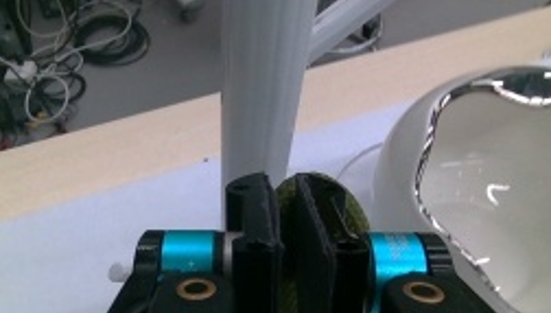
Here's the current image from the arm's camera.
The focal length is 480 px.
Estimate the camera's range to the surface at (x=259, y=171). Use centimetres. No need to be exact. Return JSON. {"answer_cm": 12}
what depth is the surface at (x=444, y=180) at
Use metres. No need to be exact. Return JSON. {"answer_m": 0.27}
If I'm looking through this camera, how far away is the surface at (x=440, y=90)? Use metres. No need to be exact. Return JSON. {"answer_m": 0.23}
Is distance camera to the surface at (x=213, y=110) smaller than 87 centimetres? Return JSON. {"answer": true}
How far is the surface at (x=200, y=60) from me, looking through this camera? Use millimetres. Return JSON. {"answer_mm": 1457}
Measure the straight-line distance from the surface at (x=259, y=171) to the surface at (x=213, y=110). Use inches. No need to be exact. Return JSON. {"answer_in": 11}
